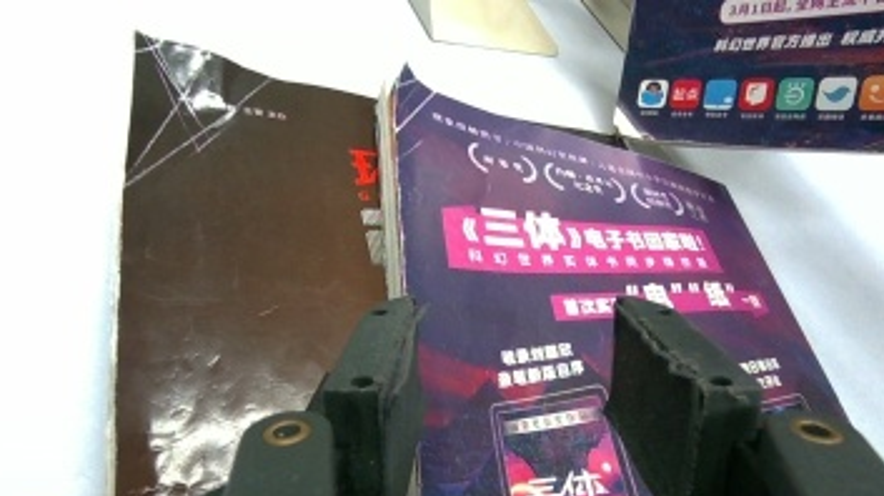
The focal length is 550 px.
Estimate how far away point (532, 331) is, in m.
0.169
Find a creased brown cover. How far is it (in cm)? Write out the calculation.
Position in the image: (231, 301)
Opposite edges: (120, 280), (382, 290)
Size in the image = sqrt((382 - 120)^2 + (290 - 280)^2) = 262 px
Actual size: about 6.8 cm
Depth = focal length * actual size / size in the image = 550 * 6.8 / 262 = 14.3 cm
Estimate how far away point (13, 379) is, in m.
0.115
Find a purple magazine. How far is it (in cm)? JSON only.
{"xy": [569, 251], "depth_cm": 19.6}
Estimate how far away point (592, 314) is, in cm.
18.4
